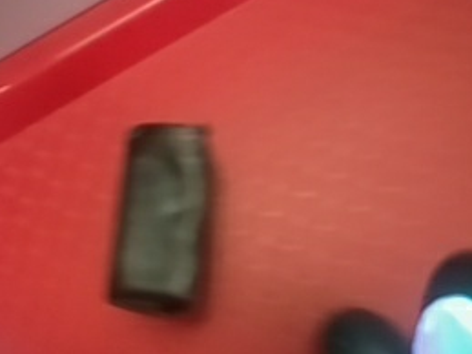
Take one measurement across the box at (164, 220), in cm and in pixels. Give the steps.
Real span ≈ 4.9 cm
Edge pixels: (156, 315), (174, 124)
Apparent span = √((174 - 156)² + (315 - 124)²) = 192 px
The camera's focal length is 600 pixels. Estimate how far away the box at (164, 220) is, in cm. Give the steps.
Distance from the camera = focal length · real span / apparent span = 600 · 4.9 / 192 = 15.3 cm
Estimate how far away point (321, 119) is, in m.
0.195
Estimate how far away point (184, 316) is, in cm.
18.4
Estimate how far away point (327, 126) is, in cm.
19.4
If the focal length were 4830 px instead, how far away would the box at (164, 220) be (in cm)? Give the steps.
Distance from the camera = focal length · real span / apparent span = 4830 · 4.9 / 192 = 123.3 cm
